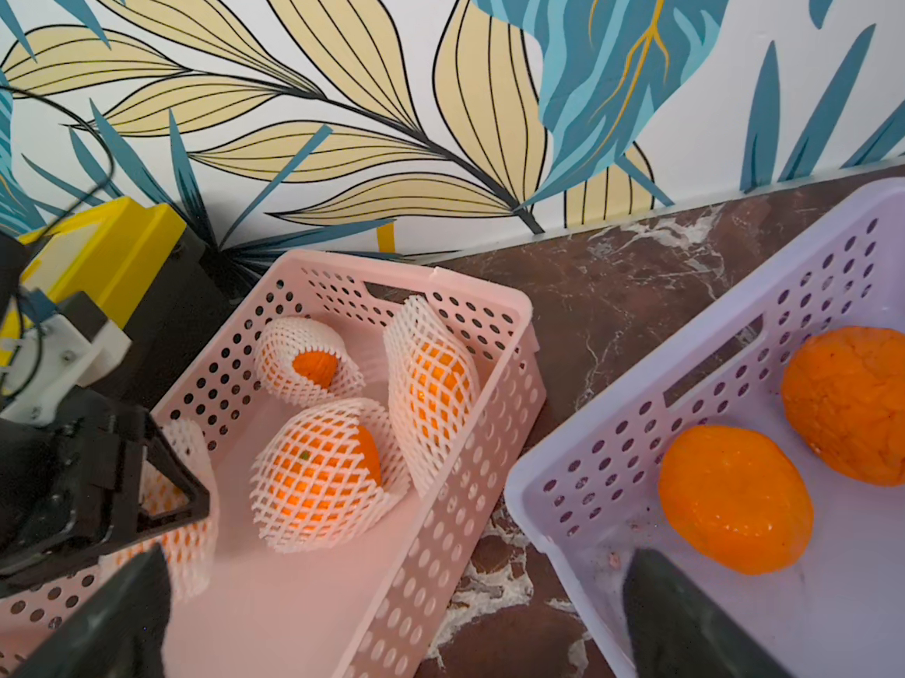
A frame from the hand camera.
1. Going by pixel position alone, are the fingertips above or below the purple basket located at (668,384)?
below
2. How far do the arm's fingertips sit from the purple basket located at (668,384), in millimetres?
211
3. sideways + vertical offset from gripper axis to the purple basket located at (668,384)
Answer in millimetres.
right 134, down 70
